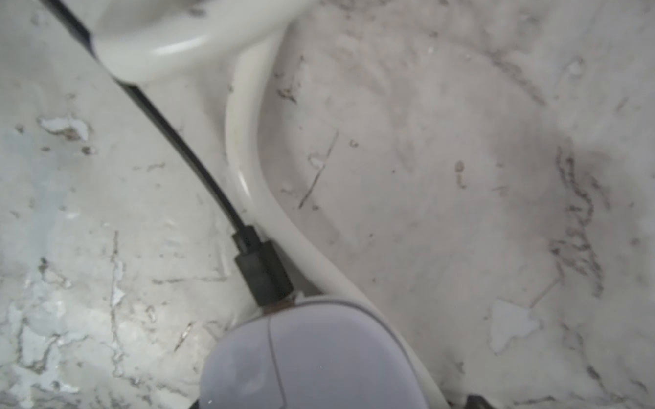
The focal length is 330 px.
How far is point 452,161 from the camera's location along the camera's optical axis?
0.084 meters

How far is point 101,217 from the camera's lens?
0.085 meters

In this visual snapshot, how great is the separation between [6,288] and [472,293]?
12.7 cm

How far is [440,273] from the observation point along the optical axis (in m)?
0.089

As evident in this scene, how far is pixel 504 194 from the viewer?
0.282ft

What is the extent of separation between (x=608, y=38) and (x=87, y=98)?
4.88 inches

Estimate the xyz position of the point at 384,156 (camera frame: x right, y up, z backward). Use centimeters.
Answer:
(1.4, 1.1, -8.3)

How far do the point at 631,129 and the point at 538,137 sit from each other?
24mm

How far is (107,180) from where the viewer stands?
0.084 metres

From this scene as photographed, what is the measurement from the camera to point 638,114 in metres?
0.083

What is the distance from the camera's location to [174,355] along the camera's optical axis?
0.092 metres

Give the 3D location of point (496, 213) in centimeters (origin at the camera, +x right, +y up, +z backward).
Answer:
(4.5, -0.3, -8.7)

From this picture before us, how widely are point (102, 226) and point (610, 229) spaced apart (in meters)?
0.135

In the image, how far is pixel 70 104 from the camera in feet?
0.264
